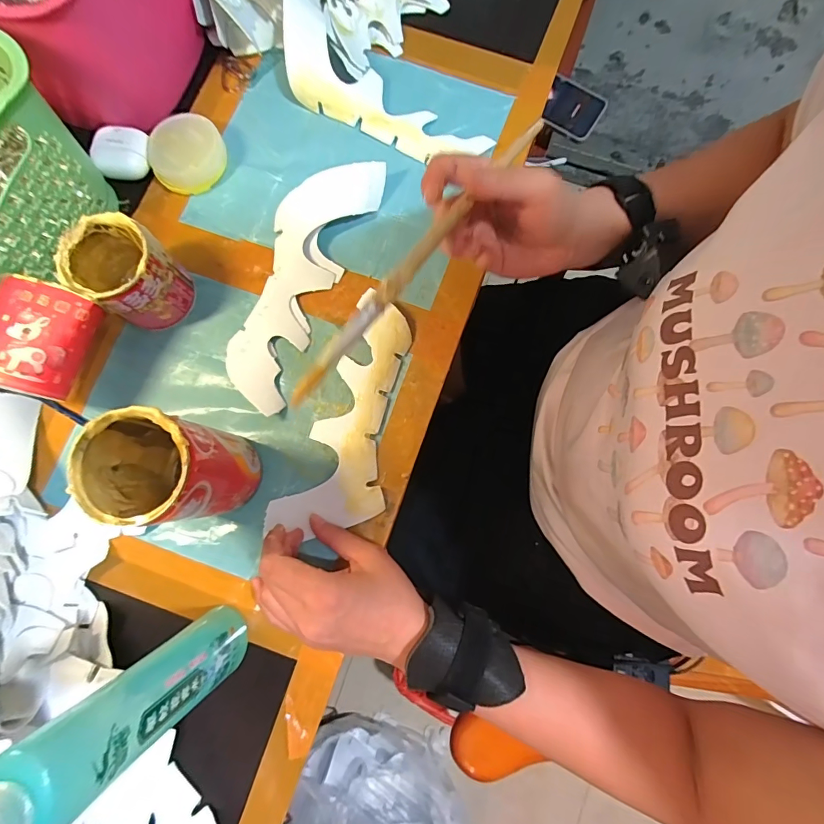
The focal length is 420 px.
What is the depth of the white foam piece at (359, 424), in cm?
35.1
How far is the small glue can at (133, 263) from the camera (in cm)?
34.2
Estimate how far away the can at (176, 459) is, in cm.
28.9
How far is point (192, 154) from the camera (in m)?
0.38
